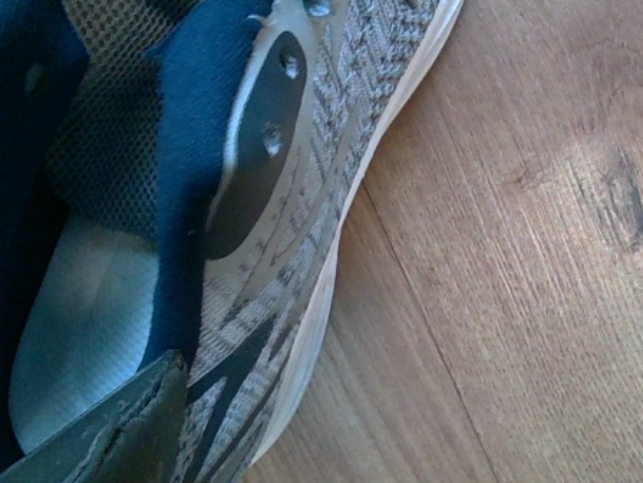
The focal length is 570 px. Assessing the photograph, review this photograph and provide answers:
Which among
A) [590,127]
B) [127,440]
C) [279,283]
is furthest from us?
[590,127]

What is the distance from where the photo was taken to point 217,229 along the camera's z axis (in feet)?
0.30

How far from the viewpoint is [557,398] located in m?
0.19

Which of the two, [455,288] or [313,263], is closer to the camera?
[313,263]

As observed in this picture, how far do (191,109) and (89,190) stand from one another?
49 mm

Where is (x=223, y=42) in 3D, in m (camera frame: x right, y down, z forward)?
(-0.015, -0.030, 0.089)

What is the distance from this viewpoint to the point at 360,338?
19.1cm

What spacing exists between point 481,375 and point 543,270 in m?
0.04

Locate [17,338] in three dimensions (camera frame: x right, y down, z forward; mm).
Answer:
(-62, 20, 123)

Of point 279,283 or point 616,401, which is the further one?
point 616,401

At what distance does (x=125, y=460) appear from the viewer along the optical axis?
0.08 m

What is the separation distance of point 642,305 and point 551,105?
7.4 centimetres

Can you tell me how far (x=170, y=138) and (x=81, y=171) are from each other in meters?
0.04

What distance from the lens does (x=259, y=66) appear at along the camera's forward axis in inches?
3.55

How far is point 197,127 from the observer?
0.282 feet

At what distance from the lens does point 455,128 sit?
0.602 feet

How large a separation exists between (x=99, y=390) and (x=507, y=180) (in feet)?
0.44

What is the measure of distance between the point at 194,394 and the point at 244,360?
0.049 feet

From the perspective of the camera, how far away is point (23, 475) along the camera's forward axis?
0.07m

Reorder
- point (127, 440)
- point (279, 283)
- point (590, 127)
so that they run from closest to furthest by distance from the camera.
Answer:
point (127, 440), point (279, 283), point (590, 127)

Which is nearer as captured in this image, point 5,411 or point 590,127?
point 5,411

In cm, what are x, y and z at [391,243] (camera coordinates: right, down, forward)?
(2.3, 0.1, 18.8)

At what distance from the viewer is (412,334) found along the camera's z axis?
19.0 cm
